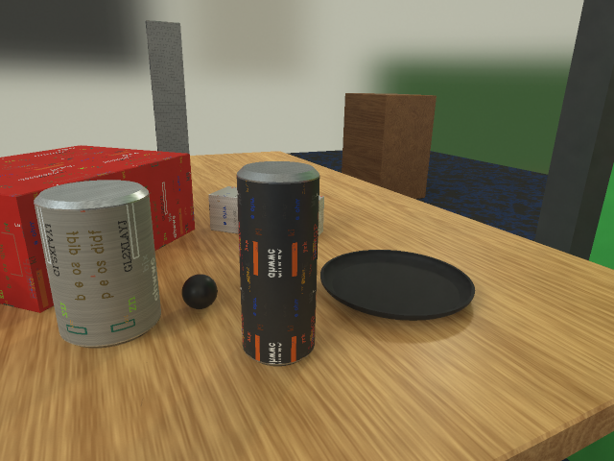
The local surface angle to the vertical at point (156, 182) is 0°.
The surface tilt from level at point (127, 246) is 90°.
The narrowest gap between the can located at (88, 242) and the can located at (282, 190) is 74 mm.
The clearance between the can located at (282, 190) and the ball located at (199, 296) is 50 mm.
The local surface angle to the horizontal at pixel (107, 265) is 90°.
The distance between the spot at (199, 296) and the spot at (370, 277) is 171 mm.
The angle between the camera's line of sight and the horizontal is 19°.
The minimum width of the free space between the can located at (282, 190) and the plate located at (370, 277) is 46 mm.
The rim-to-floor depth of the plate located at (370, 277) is 10 mm.
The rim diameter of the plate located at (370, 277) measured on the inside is 138 mm.
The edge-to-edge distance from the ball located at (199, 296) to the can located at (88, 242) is 18 mm.
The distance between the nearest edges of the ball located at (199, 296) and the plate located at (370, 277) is 94 mm.
